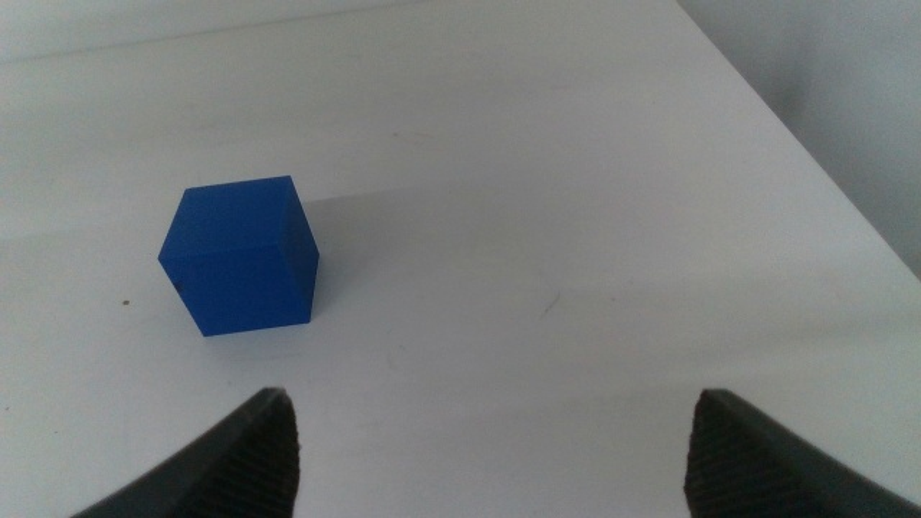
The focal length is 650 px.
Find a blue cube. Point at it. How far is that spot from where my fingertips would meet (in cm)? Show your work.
Where the fingertips would meet: pixel (497, 431), depth: about 11.9 cm
Blue cube: pixel (239, 255), depth: about 27.6 cm
Forward = object depth - fingertip depth = 27.6 - 11.9 = 15.7 cm
Right of the fingertips: about -10.0 cm
Down from the fingertips: about -3.2 cm
Total distance = sqrt(forward^2 + right^2 + down^2) = sqrt(15.7^2 + (-10.0)^2 + (-3.2)^2) = 18.9 cm
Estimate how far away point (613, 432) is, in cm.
25.0
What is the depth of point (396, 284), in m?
0.32
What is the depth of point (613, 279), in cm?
31.0
